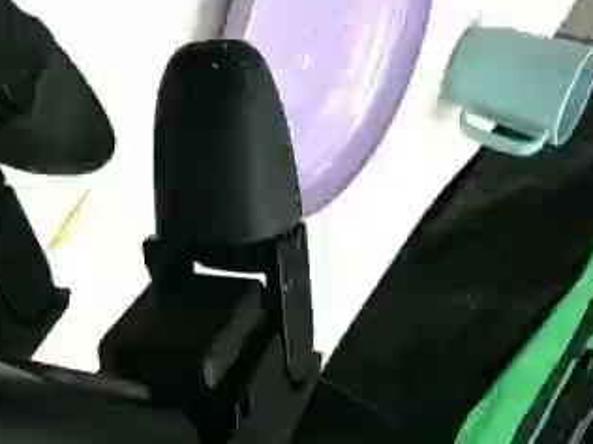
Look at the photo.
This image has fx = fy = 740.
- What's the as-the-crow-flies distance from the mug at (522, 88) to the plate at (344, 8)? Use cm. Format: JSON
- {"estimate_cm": 20.7}
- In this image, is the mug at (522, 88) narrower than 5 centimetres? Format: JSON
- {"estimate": false}
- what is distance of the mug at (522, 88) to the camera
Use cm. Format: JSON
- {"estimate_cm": 54.4}
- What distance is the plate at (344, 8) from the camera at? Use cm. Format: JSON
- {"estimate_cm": 41.0}
